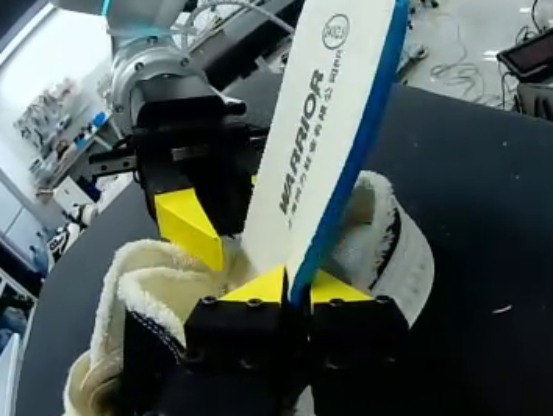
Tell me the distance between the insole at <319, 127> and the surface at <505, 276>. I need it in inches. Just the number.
4.5

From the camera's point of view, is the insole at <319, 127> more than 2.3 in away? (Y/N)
Y

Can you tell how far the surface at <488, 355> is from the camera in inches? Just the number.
4.3

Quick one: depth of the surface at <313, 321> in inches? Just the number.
3.4

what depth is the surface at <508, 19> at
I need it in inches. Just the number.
55.2

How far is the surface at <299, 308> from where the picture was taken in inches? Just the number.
4.0

